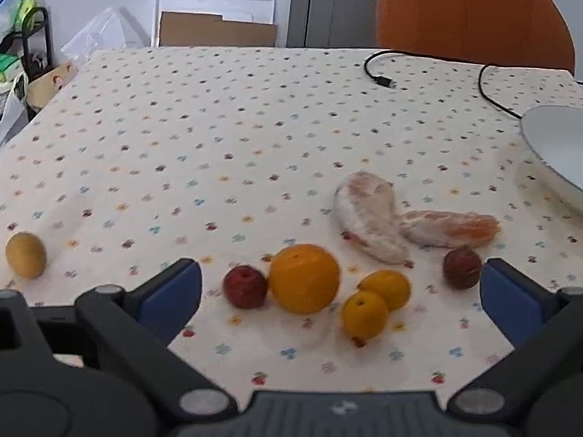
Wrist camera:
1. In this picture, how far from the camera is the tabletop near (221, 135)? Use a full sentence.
Relative to the camera, the tabletop near (221, 135) sits at a depth of 410 millimetres.
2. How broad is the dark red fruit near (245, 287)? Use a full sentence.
A grasp on the dark red fruit near (245, 287) requires a jaw opening of about 26 millimetres.
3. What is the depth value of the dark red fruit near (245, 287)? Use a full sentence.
The depth at the dark red fruit near (245, 287) is 242 millimetres.
